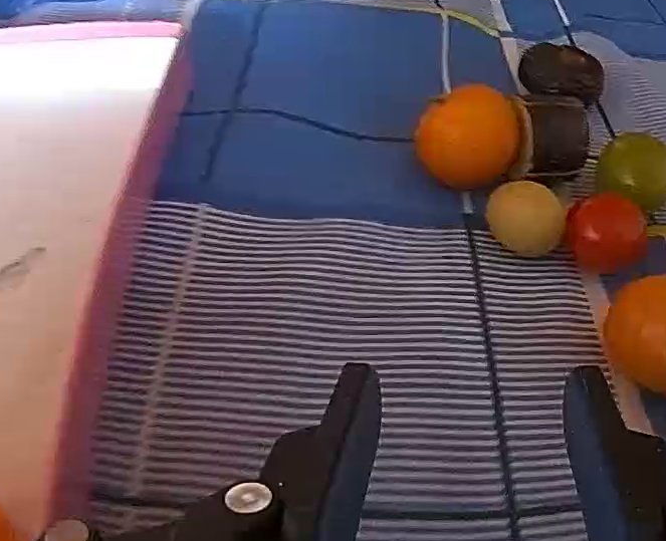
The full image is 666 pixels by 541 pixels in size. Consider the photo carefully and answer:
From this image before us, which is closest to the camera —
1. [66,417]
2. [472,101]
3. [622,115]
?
[66,417]

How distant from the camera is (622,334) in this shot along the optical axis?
15.9 centimetres

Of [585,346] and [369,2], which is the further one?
[369,2]

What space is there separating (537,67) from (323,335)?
17.0cm

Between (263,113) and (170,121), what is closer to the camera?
(170,121)

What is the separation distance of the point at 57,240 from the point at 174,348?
0.196 ft

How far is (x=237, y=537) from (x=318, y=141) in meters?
0.18

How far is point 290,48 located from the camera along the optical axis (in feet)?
0.90

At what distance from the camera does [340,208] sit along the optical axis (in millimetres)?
214

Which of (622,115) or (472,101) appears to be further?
(622,115)

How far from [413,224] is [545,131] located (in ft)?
0.20

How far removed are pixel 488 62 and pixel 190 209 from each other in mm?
170

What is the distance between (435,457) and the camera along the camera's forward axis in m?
0.15

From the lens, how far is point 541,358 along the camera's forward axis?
0.17 m

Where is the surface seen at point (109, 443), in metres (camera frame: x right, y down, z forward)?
(-0.059, 0.044, 0.149)

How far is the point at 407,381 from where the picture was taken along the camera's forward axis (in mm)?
167

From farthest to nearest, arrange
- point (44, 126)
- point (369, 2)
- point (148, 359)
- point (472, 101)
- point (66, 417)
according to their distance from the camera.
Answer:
point (369, 2)
point (44, 126)
point (472, 101)
point (148, 359)
point (66, 417)

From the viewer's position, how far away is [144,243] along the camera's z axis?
0.20 meters

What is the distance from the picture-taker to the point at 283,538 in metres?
0.08

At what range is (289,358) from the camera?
0.561 feet

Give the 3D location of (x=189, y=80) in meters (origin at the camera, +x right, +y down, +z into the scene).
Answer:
(-0.064, -0.078, 0.250)

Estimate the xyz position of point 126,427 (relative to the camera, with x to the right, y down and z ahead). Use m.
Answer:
(-0.055, 0.041, 0.152)

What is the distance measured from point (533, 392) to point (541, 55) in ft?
0.58
